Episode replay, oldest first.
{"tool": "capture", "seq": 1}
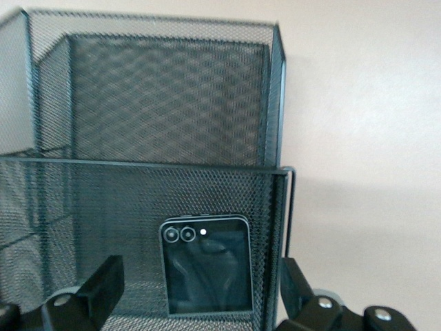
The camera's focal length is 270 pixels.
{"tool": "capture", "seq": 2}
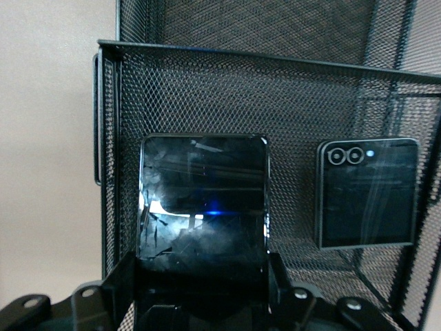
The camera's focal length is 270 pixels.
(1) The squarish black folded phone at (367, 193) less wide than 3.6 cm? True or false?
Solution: false
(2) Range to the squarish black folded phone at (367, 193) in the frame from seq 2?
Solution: about 19.3 cm
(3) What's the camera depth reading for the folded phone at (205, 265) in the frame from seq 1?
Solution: about 21.4 cm
